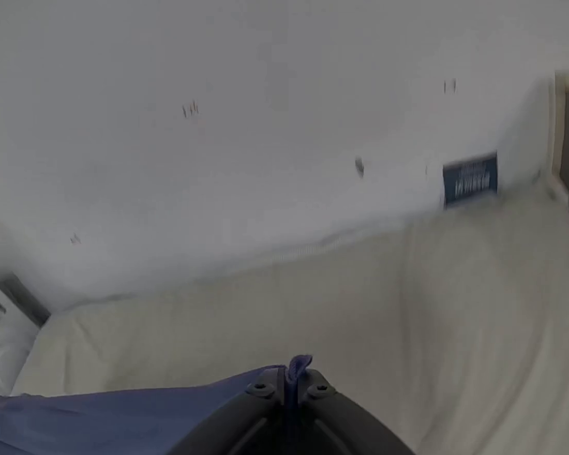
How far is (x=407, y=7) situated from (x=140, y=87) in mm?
640

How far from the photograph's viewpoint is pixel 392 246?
0.646 meters

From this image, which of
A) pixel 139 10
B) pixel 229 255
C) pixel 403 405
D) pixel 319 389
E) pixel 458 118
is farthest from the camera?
pixel 229 255

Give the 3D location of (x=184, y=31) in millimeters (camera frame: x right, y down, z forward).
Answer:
(-220, -438, 540)

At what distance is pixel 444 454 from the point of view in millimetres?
280

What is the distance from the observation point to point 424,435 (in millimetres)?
315

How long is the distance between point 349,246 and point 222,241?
382 millimetres

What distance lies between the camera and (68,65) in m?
0.551

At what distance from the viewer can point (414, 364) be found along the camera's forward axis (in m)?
0.412

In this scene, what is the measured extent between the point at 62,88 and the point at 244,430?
0.889m

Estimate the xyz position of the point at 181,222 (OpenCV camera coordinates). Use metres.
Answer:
(-0.301, -0.016, 0.831)

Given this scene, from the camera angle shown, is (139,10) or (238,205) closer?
(139,10)

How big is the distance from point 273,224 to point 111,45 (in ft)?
2.101

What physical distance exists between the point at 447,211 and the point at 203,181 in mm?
633

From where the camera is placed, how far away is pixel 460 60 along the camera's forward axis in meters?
0.556

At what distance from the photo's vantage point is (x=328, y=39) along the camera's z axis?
0.557m

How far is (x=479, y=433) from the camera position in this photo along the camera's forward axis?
279 mm

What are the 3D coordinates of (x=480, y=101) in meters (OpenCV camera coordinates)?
(0.501, -0.332, 0.608)

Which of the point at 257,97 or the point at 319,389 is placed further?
the point at 257,97

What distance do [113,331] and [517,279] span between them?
1037 mm

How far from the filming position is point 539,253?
44.9 centimetres

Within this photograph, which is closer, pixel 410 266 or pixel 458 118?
pixel 410 266

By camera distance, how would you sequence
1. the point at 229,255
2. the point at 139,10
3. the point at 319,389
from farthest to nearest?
the point at 229,255, the point at 139,10, the point at 319,389
